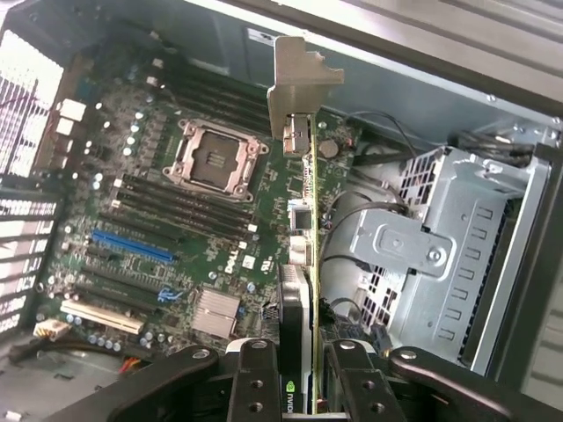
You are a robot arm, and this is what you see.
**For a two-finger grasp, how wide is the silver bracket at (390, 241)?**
49 millimetres.

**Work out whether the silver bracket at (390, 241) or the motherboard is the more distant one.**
The motherboard.

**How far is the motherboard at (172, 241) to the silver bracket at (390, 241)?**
223 millimetres.

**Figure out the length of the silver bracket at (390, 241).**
87 millimetres.

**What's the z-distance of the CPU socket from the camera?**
378 millimetres.

